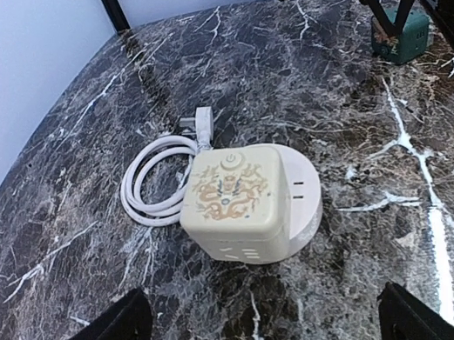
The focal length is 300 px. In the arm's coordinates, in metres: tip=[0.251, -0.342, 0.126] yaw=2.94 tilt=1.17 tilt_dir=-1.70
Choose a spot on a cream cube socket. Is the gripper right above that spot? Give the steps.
Cream cube socket: at (232, 199)
Where the gripper would land: (298, 339)
Gap right in the image ≈ -0.024 m
Gap up in the image ≈ 0.067 m
Image right, in the arm's axes = (cos(yaw), sin(yaw)) = (cos(2.94), sin(2.94)) = (-0.980, 0.200)
Image up, in the arm's axes = (-sin(yaw), cos(yaw)) = (-0.200, -0.980)
Move = gap right × image right + gap up × image up = -0.024 × (-0.980, 0.200) + 0.067 × (-0.200, -0.980) = (0.010, -0.070) m
New position = tip + move = (0.251, -0.342) + (0.010, -0.070) = (0.261, -0.412) m
Distance to move = √(0.010² + (-0.070)²) = 0.071 m
Lined up (within 0.02 m)? 0.071 ≥ 0.02, so no
